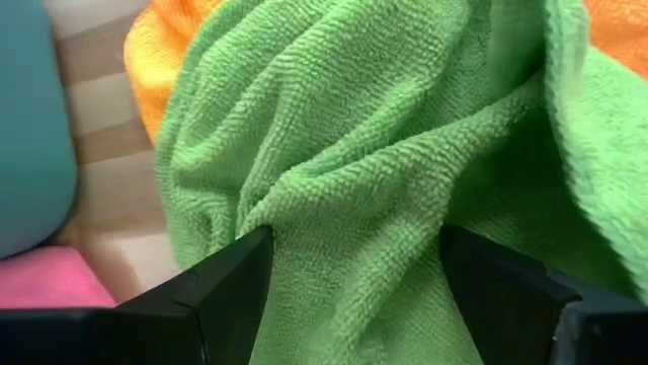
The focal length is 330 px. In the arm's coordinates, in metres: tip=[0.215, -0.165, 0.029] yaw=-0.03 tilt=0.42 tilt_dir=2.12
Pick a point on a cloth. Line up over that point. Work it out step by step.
Cloth: pixel (353, 203)
Spot straight below the gripper: (362, 239)
Error right in the picture ≈ 0.000 m
Error up in the picture ≈ 0.013 m
Picture right, in the arm's axes = (cos(yaw), sin(yaw)) = (cos(-0.03), sin(-0.03)) = (1.000, -0.030)
Picture up, in the arm's axes = (-sin(yaw), cos(yaw)) = (0.030, 1.000)
Move = error right × picture right + error up × picture up = 0.000 × (1.000, -0.030) + 0.013 × (0.030, 1.000) = (0.000, 0.013) m
Target = tip + move = (0.215, -0.165) + (0.000, 0.013) = (0.215, -0.152) m
Distance to move = √(0.000² + 0.013²) = 0.013 m
Lined up before moving (within 0.02 m)? 0.013 < 0.02, so yes
